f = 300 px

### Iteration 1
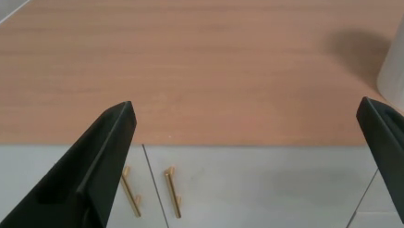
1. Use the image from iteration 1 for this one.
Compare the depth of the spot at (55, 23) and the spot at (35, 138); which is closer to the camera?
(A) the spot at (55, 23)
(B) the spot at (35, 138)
B
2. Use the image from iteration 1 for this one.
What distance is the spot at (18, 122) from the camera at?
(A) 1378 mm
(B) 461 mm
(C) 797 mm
B

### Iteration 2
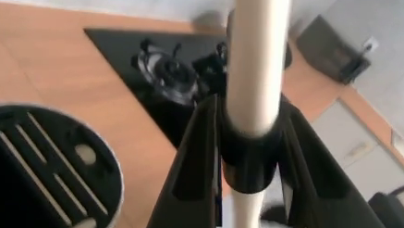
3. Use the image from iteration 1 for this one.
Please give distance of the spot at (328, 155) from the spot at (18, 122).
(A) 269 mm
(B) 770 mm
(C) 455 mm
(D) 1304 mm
C

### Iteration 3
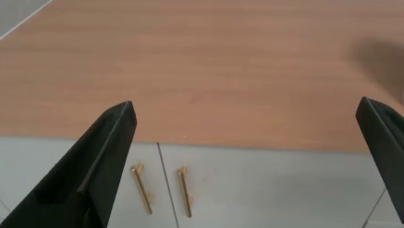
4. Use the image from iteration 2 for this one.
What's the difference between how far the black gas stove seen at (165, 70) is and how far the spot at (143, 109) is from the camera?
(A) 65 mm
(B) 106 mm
B
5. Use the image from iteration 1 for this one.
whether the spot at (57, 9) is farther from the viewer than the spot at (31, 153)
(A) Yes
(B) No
A
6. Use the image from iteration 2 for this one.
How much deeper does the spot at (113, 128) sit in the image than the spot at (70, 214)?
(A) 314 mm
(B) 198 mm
A
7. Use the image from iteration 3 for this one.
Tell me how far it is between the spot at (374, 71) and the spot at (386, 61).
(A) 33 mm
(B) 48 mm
B
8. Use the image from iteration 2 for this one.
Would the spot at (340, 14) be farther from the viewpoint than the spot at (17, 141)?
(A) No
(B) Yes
B
